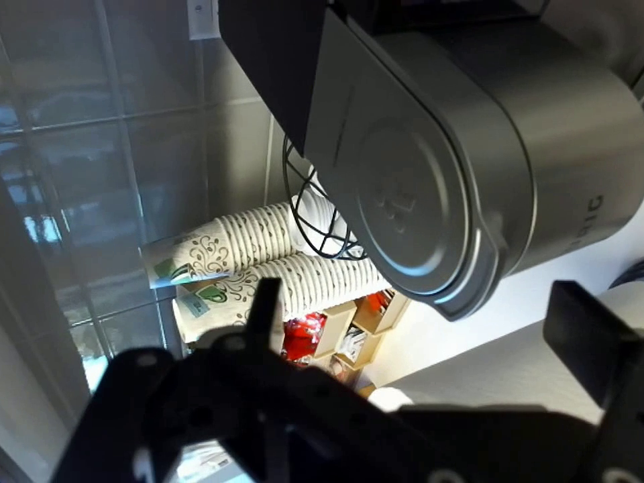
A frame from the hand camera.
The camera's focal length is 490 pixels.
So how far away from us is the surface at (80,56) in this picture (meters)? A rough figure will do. I'd say 0.54 m.
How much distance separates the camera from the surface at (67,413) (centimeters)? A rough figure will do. The camera is 106 cm from the surface at (67,413).
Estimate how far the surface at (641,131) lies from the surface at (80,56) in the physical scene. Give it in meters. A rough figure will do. My estimate is 0.54 m.
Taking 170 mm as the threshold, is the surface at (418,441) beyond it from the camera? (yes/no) no
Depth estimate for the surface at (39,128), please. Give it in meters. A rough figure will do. The depth is 0.58 m.
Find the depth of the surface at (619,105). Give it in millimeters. It's 255 mm away.
